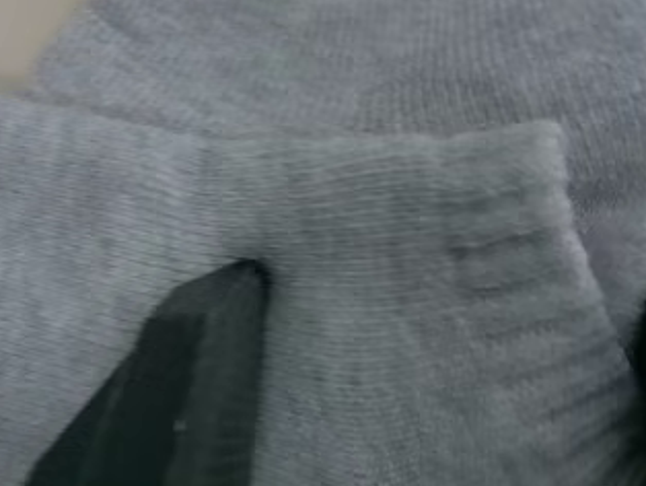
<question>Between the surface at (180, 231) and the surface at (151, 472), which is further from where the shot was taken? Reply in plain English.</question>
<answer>Seen from the camera, of the surface at (151, 472) and the surface at (180, 231) the further one is the surface at (180, 231).</answer>
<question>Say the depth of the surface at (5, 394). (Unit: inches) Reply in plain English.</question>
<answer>The surface at (5, 394) lies at roughly 3.7 inches from the camera.</answer>
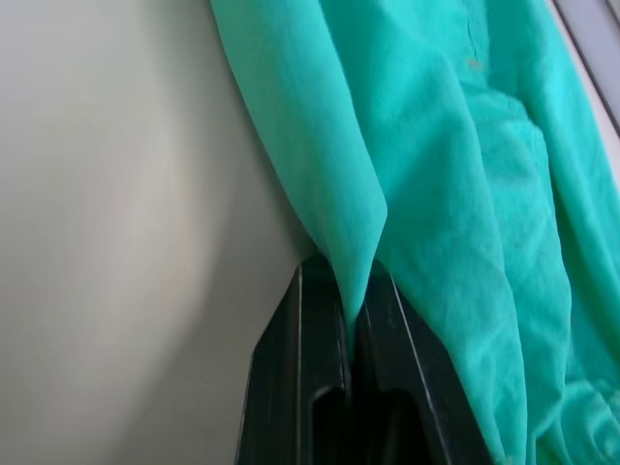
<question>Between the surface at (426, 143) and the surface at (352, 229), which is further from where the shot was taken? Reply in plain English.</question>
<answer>Seen from the camera, of the surface at (352, 229) and the surface at (426, 143) the further one is the surface at (426, 143).</answer>
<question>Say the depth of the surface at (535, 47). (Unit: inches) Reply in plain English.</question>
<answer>The surface at (535, 47) lies at roughly 6.1 inches from the camera.</answer>
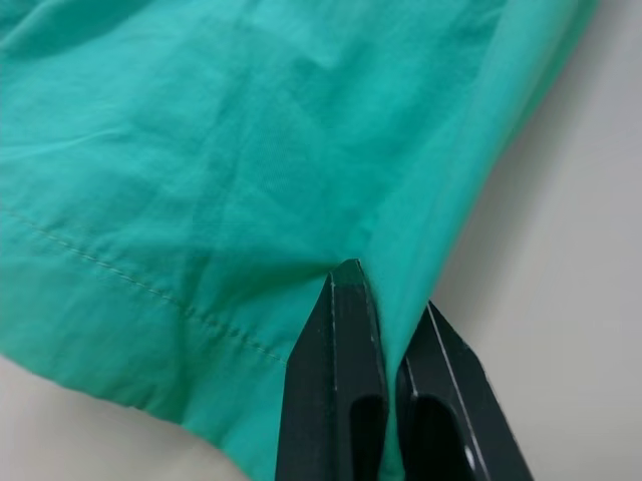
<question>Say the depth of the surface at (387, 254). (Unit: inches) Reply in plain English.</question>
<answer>The surface at (387, 254) lies at roughly 3.2 inches from the camera.</answer>
